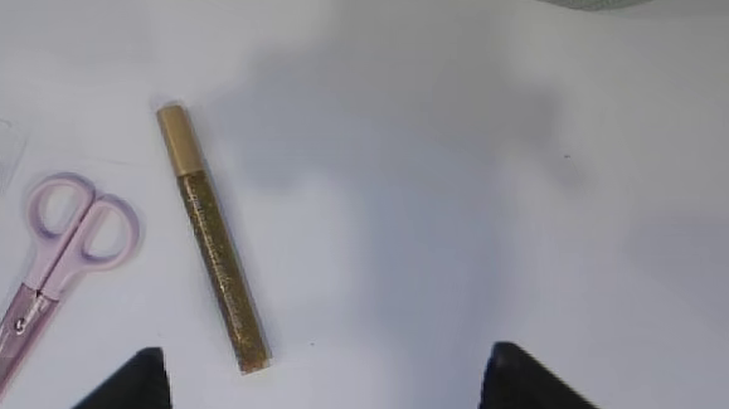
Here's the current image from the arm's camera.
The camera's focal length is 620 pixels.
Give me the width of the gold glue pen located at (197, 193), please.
0.014 meters
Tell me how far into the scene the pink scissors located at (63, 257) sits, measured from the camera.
0.293 meters
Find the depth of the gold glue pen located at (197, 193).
0.284 meters
